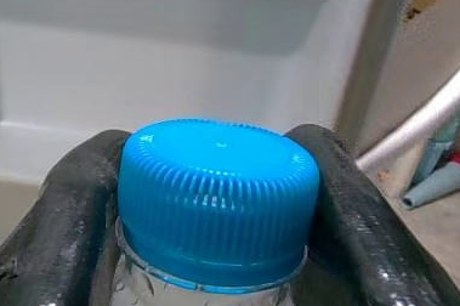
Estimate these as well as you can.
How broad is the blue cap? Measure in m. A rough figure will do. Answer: About 0.03 meters.
